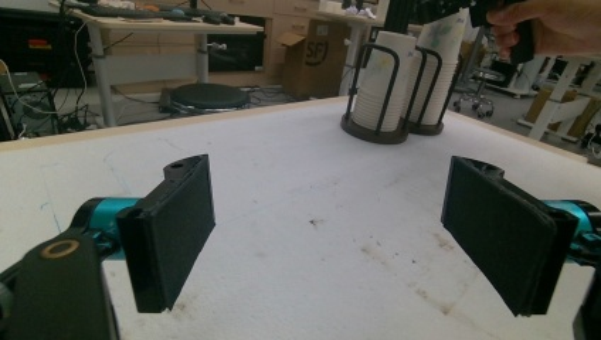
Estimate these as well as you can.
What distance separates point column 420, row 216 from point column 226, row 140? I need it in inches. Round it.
It comes to 10 in.
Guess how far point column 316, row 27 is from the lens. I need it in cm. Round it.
I'd estimate 254 cm.
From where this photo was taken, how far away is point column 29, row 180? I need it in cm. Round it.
Around 27 cm.
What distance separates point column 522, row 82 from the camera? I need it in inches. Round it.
The depth is 151 in.
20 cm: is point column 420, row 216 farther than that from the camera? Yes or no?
Yes
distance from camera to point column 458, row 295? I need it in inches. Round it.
It's roughly 9 in from the lens.
